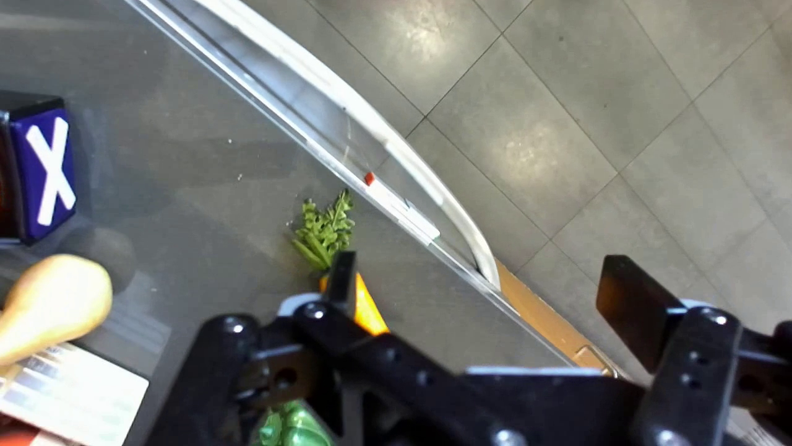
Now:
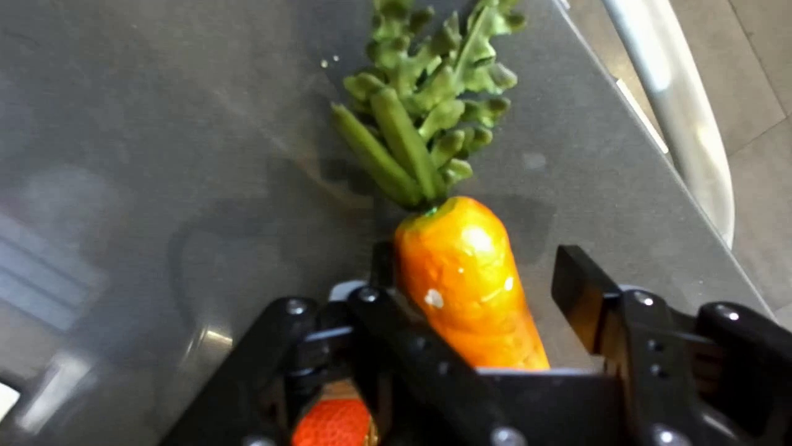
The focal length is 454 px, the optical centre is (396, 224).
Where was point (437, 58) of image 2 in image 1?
[326, 221]
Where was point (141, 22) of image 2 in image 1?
[221, 218]
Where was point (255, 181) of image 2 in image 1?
[262, 268]
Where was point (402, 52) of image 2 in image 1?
[313, 222]
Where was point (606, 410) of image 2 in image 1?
on the gripper
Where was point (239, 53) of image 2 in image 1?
[256, 224]
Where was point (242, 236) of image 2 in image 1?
[257, 292]
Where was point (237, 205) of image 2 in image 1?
[255, 279]
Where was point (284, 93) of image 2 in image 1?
[273, 235]
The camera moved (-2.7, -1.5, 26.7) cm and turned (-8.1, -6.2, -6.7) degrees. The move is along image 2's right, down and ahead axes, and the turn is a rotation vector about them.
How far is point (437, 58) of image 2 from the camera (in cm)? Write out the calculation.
In image 1: (326, 221)
Lens distortion: small
Without the rotation = (326, 221) rotated by (8.1, 6.2, 6.7) degrees = (380, 151)
Shift in y = 151 - 58 = 93 px
Pixels from centre = 151 - 224 = -73 px
Depth = (focal length × move down - pixels from centre × move ahead) / shift = (454 × (-1.5) - (-73) × 26.7) / 93 = (-681 - (-1949.1)) / 93 = 1268.1 / 93 = 13.6 cm
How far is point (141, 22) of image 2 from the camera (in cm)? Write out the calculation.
In image 1: (221, 218)
Lens distortion: small
Without the rotation = (221, 218) rotated by (8.1, 6.2, 6.7) degrees = (279, 137)
Shift in x = 279 - 141 = 138 px
Pixels from centre = 279 - 396 = -117 px
Depth = (focal length × move right - pixels from centre × move ahead) / shift = (454 × (-2.7) - (-117) × 26.7) / 138 = (-1225.8 - (-3123.9)) / 138 = 1898.1 / 138 = 13.8 cm
